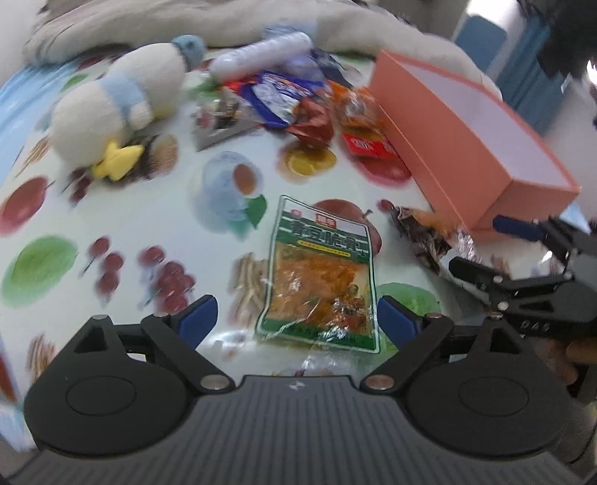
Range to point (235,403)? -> 5.2 cm or so.
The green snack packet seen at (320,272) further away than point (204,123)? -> No
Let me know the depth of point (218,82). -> Close to 40.8 cm.
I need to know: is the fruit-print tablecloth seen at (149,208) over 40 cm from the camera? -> No
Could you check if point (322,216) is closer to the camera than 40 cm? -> Yes
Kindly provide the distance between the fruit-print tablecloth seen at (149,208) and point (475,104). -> Close to 68.8 cm.
